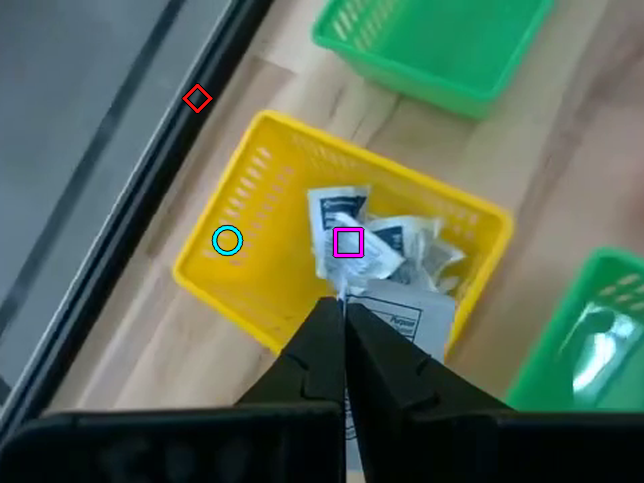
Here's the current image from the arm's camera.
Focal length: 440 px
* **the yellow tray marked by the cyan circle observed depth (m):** 0.272
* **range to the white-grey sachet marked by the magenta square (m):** 0.243
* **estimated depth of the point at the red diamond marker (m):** 0.324
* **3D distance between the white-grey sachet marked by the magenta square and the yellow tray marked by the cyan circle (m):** 0.080
